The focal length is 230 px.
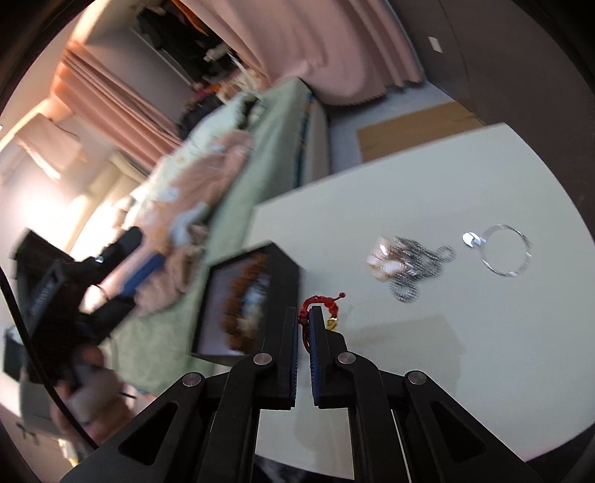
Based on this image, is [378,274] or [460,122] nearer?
[378,274]

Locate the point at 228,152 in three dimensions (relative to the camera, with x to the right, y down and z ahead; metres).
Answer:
(-0.223, -0.320, 0.633)

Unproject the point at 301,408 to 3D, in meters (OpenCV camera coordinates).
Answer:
(0.001, 0.140, 0.177)

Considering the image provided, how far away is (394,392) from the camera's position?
0.198 ft

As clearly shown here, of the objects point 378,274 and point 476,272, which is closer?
point 476,272

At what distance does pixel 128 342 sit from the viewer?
488 millimetres

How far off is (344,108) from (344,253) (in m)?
1.595

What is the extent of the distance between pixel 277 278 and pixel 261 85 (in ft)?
5.431

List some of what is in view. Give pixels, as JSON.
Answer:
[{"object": "red cord bracelet", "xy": [320, 301]}]

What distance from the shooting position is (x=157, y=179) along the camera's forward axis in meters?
1.070

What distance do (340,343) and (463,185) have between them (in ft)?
0.735

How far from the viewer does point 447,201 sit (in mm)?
200

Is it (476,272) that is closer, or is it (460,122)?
(476,272)

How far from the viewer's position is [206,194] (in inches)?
20.18

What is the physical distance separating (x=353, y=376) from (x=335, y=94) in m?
1.577

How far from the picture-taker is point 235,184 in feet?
1.784

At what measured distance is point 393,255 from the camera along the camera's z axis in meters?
0.207

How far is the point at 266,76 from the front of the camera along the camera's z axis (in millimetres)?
1168
